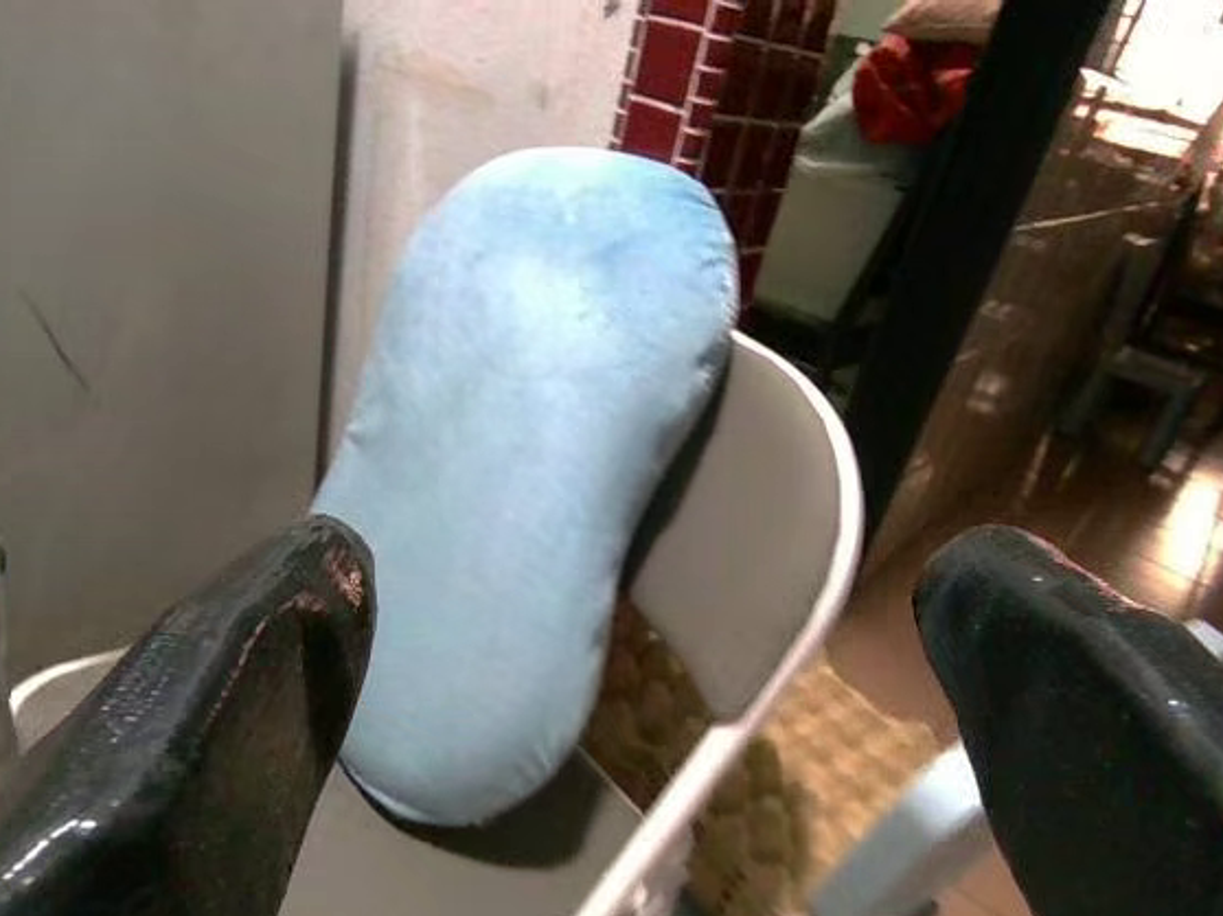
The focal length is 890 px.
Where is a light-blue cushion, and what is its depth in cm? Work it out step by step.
Position in the image: (551, 356)
Edges: (374, 797), (624, 153)
Apparent size = sqrt((624 - 374)^2 + (797 - 153)^2) = 691 px
Physical size: about 46.7 cm
Distance = focal length * physical size / apparent size = 890 * 46.7 / 691 = 60.1 cm
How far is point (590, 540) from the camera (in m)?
0.54
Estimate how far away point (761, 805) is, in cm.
74.7
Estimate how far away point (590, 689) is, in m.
0.55
